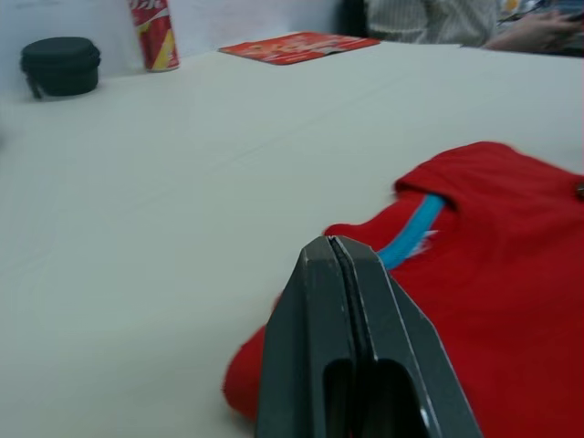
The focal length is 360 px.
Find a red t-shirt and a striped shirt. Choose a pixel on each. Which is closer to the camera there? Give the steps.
Red t-shirt: pixel (495, 274), depth ≈ 16.0 cm
Striped shirt: pixel (424, 22), depth ≈ 87.2 cm
Compare the depths: 16.0 < 87.2
Closer: red t-shirt
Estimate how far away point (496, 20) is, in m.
0.892
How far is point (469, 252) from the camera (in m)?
0.174
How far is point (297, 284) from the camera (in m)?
0.074
